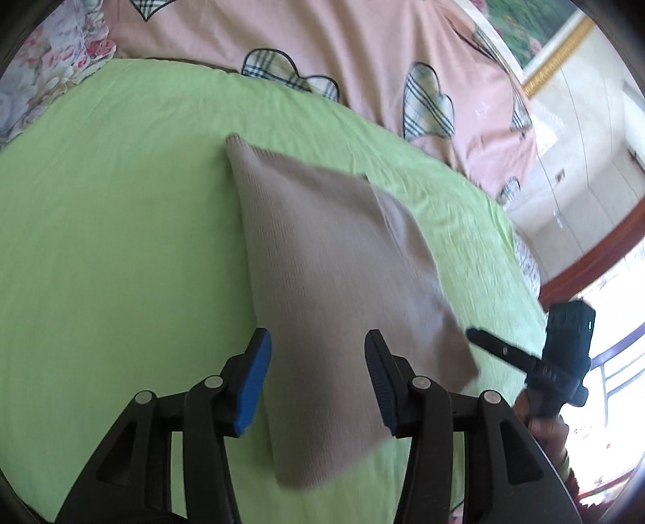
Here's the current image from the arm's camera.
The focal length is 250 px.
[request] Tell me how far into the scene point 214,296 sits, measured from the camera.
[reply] 17.6 centimetres.
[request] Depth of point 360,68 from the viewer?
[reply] 34.3 centimetres.
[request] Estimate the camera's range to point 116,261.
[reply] 14.3 centimetres.
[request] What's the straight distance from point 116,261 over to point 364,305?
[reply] 18.8 centimetres.
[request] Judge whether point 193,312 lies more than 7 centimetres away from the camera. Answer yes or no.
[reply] Yes.
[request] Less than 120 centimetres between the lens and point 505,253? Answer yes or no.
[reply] Yes.
